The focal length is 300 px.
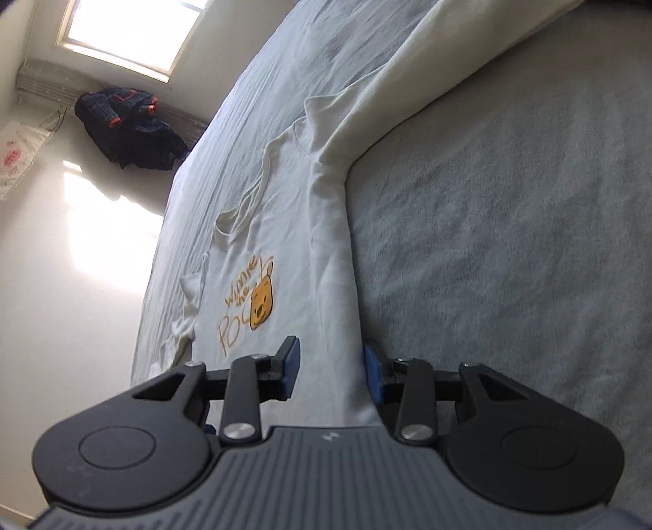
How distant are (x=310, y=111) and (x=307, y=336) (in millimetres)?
212

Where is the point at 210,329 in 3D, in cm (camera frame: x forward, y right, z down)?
(36.1, -15.1, 7.5)

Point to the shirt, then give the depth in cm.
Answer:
[313, 261], 19.8 cm

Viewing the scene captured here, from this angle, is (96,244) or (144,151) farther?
(144,151)

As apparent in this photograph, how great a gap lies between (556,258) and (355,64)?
28.2cm

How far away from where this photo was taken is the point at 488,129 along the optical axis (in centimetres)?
13.1

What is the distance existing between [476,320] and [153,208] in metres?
2.581

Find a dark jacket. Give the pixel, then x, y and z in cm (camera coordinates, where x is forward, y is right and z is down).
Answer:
(126, 131), at (183.2, -161.6, -111.4)

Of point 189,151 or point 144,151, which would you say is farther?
point 189,151

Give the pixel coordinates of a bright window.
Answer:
(131,33)

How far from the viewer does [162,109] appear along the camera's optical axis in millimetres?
2072

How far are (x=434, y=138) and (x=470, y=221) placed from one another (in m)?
0.064

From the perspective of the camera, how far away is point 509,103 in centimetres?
12.1

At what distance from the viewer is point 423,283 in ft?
0.463

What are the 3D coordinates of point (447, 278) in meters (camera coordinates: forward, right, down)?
(0.131, 0.054, 0.004)

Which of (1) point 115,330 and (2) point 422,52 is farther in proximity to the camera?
(1) point 115,330

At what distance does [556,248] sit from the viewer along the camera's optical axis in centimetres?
9.2

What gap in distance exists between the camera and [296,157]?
289 millimetres

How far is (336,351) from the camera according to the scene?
149 mm

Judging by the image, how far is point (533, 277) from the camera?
9.8 cm
